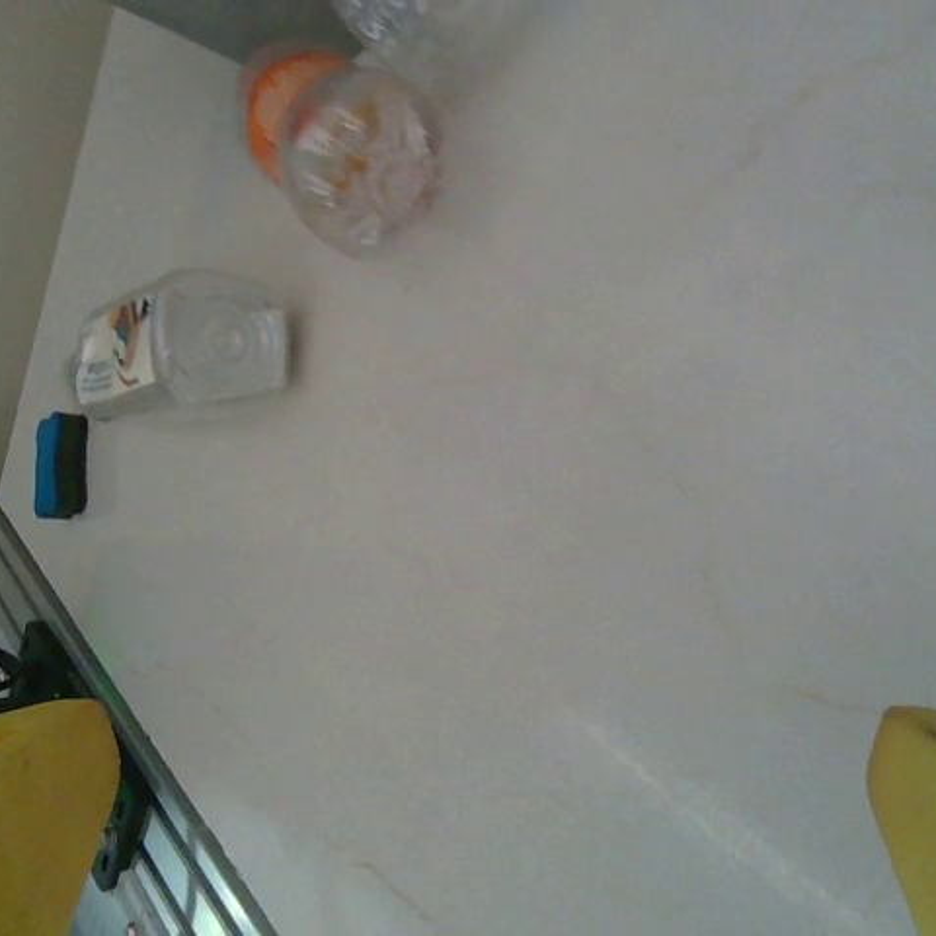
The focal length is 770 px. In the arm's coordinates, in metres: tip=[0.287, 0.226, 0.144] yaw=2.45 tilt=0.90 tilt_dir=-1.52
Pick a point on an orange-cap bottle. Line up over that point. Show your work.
Orange-cap bottle: pixel (361, 147)
Where the gripper would land: (832, 660)
Error right in the image ≈ -0.134 m
Error up in the image ≈ 0.172 m
Image right, in the arm's axes = (cos(yaw), sin(yaw)) = (cos(2.45), sin(2.45)) = (-0.770, 0.638)
Image up, in the arm's axes = (-sin(yaw), cos(yaw)) = (-0.638, -0.770)
Move = error right · image right + error up · image up = -0.134 · (-0.770, 0.638) + 0.172 · (-0.638, -0.770) = (-0.007, -0.218) m
New position = tip + move = (0.287, 0.226) + (-0.007, -0.218) = (0.280, 0.008) m
Distance to move = √((-0.007)² + (-0.218)²) = 0.218 m
Lined up before the move (within 0.02 m)? 0.218 ≥ 0.02, so no
